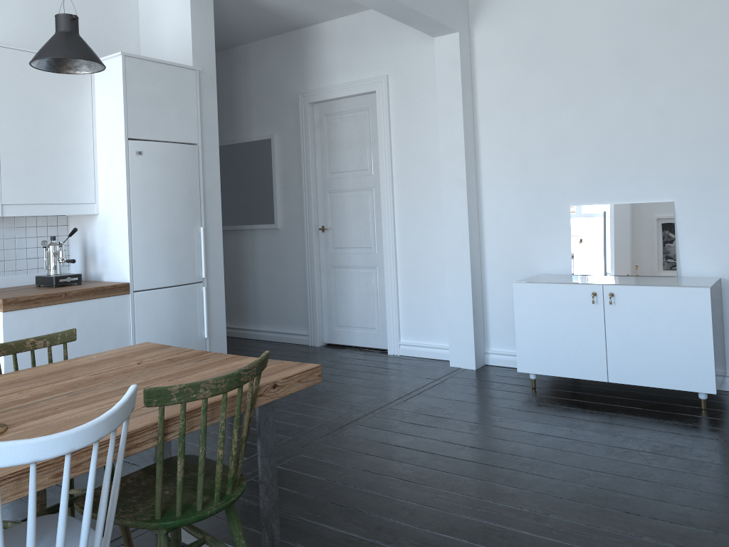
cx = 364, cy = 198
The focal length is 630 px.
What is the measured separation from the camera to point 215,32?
6160mm

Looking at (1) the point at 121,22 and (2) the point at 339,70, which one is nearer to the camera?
(1) the point at 121,22

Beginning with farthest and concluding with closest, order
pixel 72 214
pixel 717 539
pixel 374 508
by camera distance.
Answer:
1. pixel 72 214
2. pixel 374 508
3. pixel 717 539

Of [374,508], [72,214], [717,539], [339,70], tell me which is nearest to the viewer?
[717,539]

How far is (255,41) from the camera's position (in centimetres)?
652

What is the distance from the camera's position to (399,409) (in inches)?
156

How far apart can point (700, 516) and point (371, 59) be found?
14.0 feet

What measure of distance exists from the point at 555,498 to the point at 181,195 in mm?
2995

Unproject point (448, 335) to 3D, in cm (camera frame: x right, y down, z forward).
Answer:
(70, 114, 524)

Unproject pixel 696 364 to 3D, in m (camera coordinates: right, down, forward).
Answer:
(1.94, 0.97, 3.67)

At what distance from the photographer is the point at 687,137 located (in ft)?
13.8

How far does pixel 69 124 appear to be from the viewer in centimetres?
409

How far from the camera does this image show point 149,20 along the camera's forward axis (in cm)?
493

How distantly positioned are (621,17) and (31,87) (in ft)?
13.0

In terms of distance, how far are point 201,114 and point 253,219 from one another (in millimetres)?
2035

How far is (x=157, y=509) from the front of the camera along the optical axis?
1700mm

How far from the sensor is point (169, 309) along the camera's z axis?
4240 mm

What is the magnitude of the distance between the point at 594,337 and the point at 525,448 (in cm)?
107

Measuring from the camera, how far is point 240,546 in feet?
6.30

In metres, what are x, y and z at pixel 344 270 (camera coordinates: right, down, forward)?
(-0.19, 0.68, 5.94)

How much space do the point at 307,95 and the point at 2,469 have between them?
195 inches

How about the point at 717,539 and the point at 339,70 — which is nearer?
the point at 717,539

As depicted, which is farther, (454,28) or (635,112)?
(454,28)
